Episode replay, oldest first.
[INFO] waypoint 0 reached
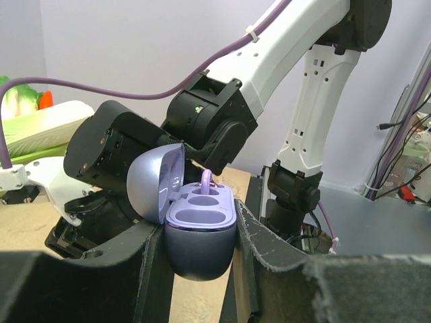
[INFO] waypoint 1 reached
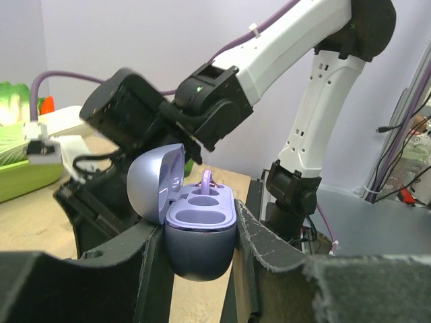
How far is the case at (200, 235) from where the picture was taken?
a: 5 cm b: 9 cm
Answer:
b
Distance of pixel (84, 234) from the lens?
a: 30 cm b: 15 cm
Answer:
a
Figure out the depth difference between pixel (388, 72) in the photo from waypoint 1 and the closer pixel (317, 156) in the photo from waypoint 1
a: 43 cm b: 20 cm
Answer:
b
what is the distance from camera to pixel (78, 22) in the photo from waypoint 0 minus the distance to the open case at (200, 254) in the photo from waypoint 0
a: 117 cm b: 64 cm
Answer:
b
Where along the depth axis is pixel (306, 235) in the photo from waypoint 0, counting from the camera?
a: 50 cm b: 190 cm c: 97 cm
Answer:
a
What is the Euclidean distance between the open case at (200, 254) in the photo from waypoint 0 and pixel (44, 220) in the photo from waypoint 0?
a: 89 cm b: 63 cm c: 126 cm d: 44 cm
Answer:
d
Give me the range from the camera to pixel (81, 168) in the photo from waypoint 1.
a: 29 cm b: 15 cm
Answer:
a
